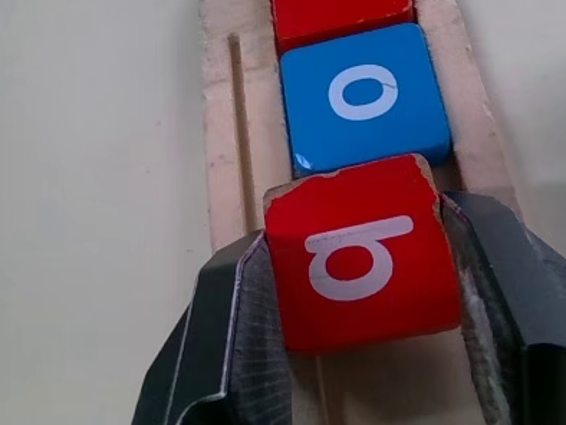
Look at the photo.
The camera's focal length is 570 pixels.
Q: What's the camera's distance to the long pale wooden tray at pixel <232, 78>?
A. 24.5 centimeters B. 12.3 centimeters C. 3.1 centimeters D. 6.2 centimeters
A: B
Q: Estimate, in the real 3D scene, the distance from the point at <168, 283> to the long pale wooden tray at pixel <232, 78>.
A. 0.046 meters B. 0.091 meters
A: A
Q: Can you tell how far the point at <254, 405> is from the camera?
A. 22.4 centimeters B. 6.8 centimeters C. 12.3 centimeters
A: B
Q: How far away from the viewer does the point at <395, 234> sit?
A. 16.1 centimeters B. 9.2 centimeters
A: B
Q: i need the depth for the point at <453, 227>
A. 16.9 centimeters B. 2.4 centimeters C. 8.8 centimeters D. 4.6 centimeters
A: C
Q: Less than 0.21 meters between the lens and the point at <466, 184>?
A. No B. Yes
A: B
